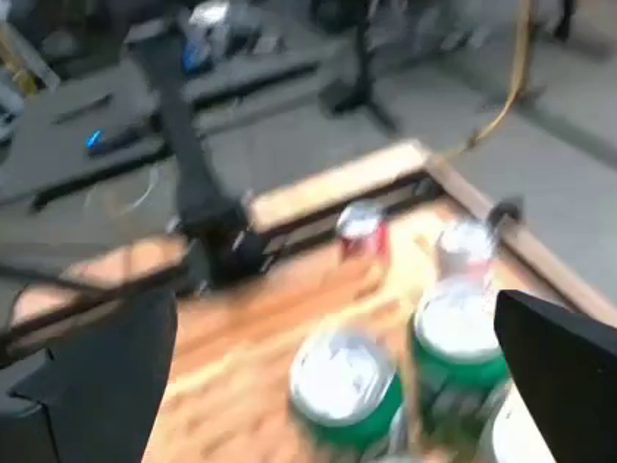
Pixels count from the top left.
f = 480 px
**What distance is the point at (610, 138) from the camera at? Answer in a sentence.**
The point at (610, 138) lies at roughly 7.2 feet from the camera.

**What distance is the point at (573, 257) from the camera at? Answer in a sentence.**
The point at (573, 257) lies at roughly 5.6 feet from the camera.

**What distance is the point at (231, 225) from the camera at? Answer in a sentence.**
The point at (231, 225) lies at roughly 2.2 feet from the camera.

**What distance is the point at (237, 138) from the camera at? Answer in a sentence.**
The point at (237, 138) lies at roughly 9.4 feet from the camera.

